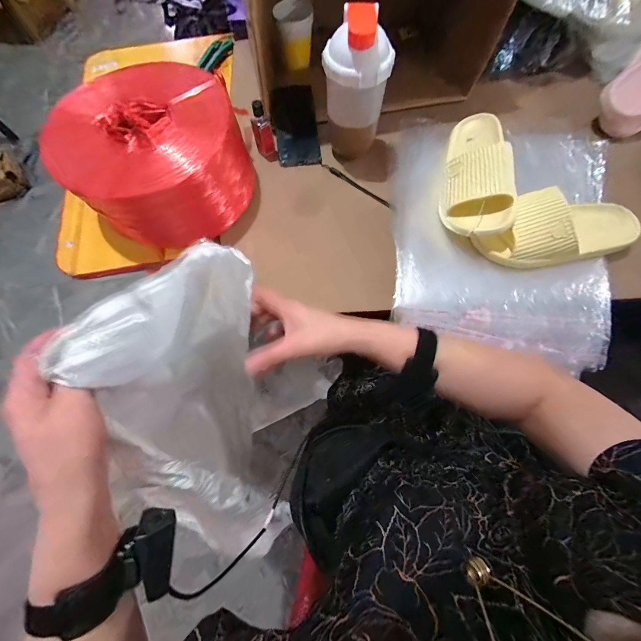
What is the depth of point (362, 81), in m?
0.428
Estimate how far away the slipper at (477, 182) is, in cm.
47.1
